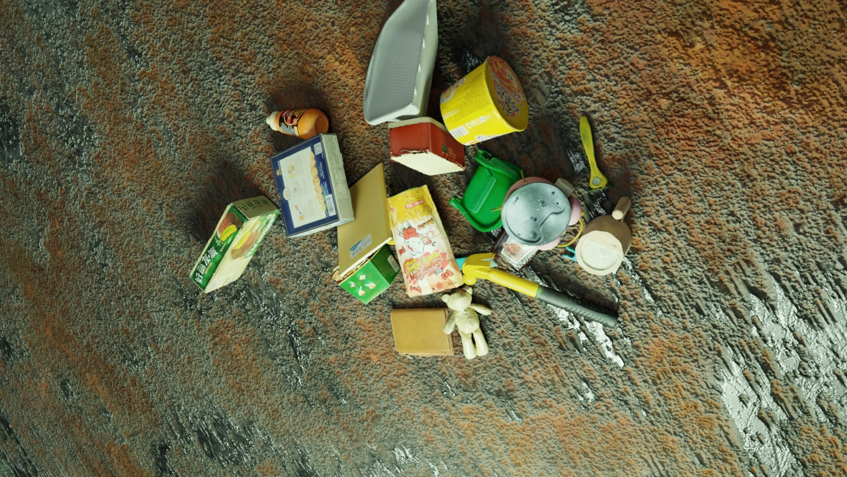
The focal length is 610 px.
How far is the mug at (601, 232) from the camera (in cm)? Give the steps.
Edges: (628, 197), (587, 272)
Physical size across the line of sight ≈ 14.7 cm
Size in pixels = √((628 − 587)² + (272 − 197)²) = 85 px
Distance from the camera = focal length × physical size / size in pixels = 610 × 14.7 / 85 = 105.5 cm
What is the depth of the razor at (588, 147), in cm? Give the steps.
Edges: (586, 116), (599, 189)
Physical size across the line of sight ≈ 13.0 cm
Size in pixels = √((599 − 586)² + (189 − 116)²) = 74 px
Distance from the camera = focal length × physical size / size in pixels = 610 × 13.0 / 74 = 107.2 cm
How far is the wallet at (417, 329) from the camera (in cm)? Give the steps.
Edges: (393, 336), (451, 336)
Physical size across the line of sight ≈ 12.4 cm
Size in pixels = 451 − 393 = 58 px
Distance from the camera = focal length × physical size / size in pixels = 610 × 12.4 / 58 = 130.4 cm
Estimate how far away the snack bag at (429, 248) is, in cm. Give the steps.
Edges: (409, 189), (436, 293)
Physical size across the line of sight ≈ 21.3 cm
Size in pixels = √((436 − 409)² + (293 − 189)²) = 107 px
Distance from the camera = focal length × physical size / size in pixels = 610 × 21.3 / 107 = 121.4 cm
